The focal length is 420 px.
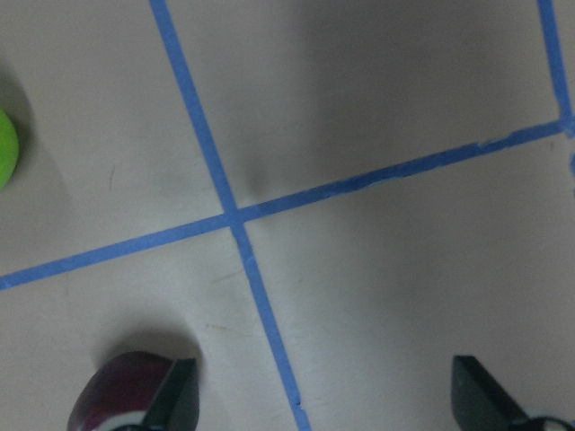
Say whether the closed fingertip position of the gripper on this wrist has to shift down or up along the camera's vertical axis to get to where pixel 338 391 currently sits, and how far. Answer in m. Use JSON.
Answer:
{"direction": "down", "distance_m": 0.075}

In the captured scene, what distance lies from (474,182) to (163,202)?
21.4 centimetres

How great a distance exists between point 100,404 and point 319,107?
0.743 feet

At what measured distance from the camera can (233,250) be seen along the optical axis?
0.291 meters

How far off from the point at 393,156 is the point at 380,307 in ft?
0.358

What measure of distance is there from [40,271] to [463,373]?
0.277 metres

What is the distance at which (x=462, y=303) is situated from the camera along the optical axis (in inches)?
11.99

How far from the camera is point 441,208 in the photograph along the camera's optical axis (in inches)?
11.42

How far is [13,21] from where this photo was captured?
10.16 inches

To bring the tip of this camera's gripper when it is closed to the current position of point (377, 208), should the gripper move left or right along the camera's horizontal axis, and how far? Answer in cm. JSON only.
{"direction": "right", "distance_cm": 4.8}

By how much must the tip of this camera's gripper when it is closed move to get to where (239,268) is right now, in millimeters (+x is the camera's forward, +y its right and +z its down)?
(134, -48, -21)

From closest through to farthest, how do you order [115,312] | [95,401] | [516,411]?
1. [516,411]
2. [95,401]
3. [115,312]

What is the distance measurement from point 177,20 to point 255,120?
7.8 centimetres

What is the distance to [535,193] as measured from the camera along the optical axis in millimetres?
290

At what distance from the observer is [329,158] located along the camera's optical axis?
281 mm

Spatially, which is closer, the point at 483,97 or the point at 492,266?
the point at 483,97

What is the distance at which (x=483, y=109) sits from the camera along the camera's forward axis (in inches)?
10.94

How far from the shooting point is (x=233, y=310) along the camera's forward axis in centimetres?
30.0

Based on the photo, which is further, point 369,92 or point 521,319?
point 521,319

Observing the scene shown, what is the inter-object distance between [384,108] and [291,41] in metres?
0.074

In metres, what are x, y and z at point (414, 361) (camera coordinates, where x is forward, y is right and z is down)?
(0.313, 0.094, 0.108)

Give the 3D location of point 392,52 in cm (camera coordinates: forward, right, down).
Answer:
(26.9, 6.6, -10.7)

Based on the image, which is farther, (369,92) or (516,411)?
(369,92)

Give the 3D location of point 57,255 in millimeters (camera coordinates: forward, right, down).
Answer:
(288, -161, 26)

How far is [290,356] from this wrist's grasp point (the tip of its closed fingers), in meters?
0.156

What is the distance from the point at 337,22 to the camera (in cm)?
26.5

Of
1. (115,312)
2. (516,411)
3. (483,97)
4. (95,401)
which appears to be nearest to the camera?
(516,411)
